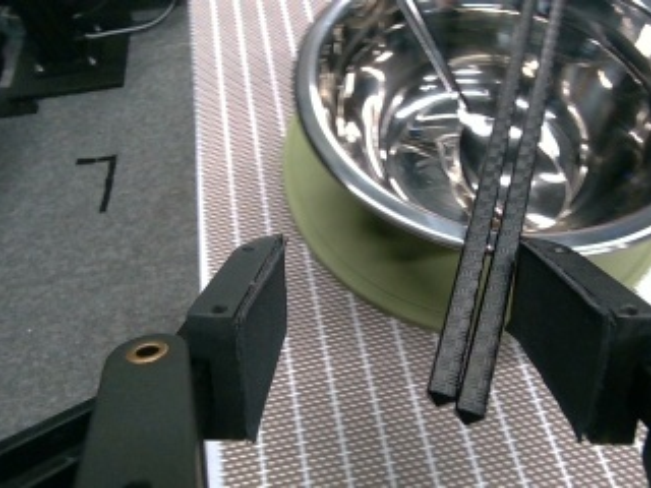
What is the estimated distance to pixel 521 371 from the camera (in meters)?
0.142

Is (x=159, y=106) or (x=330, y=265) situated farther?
(x=159, y=106)

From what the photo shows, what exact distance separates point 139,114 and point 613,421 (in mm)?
1269

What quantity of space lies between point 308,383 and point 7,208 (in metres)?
1.180

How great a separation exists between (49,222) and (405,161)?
1079 millimetres

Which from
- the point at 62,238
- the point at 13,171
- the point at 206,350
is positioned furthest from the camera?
the point at 13,171

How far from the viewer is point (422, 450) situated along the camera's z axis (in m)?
0.134

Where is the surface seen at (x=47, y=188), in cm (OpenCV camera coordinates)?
(-64.8, -13.1, 108.8)

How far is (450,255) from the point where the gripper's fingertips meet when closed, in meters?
0.050

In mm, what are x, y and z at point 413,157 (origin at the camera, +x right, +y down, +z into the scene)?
(37, -36, 180)

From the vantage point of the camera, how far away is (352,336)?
15.4cm

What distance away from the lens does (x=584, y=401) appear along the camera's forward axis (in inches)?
2.75

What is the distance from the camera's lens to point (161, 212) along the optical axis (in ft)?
3.336

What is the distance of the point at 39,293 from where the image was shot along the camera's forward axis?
3.139 ft

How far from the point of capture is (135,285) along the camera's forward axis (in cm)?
93.9

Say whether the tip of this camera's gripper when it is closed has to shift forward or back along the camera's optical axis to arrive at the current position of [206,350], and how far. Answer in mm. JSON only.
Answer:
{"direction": "back", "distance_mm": 41}

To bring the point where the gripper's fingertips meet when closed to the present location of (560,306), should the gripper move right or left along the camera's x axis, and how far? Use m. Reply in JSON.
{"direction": "right", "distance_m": 0.023}

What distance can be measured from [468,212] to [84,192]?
1096mm

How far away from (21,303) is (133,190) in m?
0.322

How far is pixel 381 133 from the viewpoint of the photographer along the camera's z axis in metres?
0.180

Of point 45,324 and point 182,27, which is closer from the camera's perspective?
point 45,324

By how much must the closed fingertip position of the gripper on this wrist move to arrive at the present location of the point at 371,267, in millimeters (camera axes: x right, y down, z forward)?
(-2, 1, 47)

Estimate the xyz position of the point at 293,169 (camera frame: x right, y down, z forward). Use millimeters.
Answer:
(-12, -31, 184)

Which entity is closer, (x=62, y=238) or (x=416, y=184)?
(x=416, y=184)

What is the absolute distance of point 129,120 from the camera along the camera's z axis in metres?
1.163

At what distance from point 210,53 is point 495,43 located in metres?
0.142

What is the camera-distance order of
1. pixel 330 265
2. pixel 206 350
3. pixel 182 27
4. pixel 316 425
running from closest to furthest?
1. pixel 206 350
2. pixel 316 425
3. pixel 330 265
4. pixel 182 27
